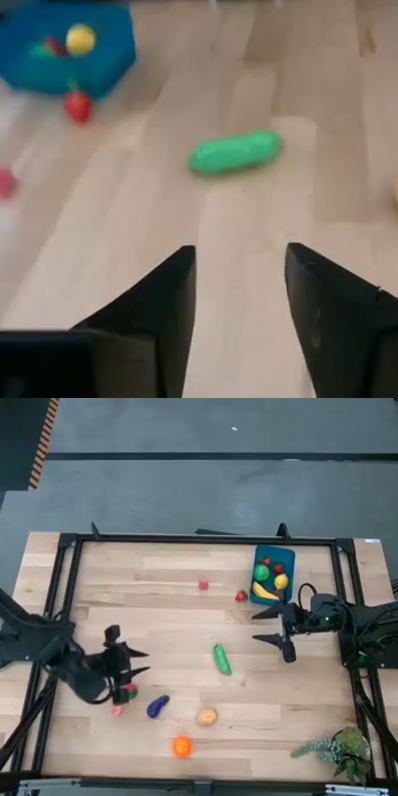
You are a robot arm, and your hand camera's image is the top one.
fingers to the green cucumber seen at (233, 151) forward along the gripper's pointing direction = 22.8 cm.
